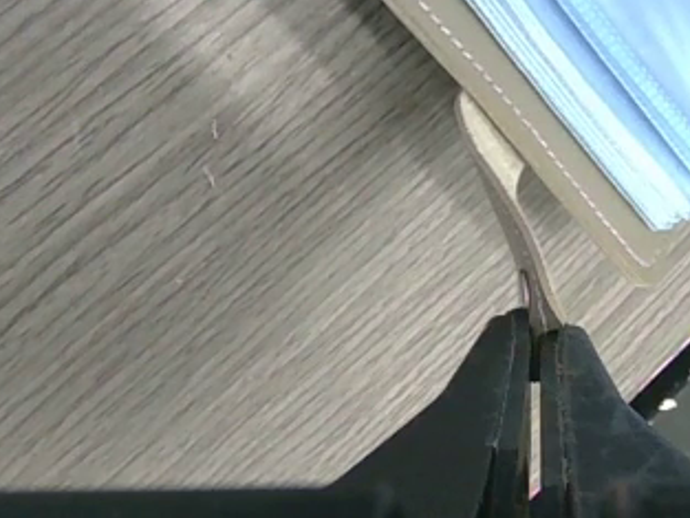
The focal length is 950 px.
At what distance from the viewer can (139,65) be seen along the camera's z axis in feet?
0.606

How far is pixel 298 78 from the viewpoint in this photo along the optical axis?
19.4 cm

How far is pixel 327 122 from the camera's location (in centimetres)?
19.8

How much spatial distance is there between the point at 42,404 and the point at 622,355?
0.135 meters

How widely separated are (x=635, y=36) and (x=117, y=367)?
0.120 m

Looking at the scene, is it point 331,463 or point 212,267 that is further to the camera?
point 331,463

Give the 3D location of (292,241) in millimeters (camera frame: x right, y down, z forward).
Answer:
(-10, -4, 204)

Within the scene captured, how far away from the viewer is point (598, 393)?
0.345 ft

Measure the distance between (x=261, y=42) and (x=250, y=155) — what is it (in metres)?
0.022

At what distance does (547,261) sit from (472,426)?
0.437ft

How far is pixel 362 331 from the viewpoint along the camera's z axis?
21.5 centimetres

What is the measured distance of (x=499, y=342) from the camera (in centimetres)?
12.9

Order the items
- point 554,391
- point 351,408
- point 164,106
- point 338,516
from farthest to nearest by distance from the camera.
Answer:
point 351,408 > point 164,106 > point 554,391 > point 338,516

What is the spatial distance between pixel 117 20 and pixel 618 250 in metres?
0.106

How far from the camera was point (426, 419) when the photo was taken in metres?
0.102

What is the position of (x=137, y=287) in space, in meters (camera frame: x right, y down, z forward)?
(-0.039, 0.005, 0.197)

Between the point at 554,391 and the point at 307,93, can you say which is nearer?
the point at 554,391

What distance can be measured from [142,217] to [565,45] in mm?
87

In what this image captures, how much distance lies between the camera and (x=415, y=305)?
218 mm

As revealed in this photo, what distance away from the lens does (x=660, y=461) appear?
86mm

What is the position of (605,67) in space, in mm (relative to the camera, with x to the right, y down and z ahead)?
(50, -37, 177)

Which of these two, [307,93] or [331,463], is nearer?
[307,93]

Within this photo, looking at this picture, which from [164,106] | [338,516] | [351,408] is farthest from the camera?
[351,408]
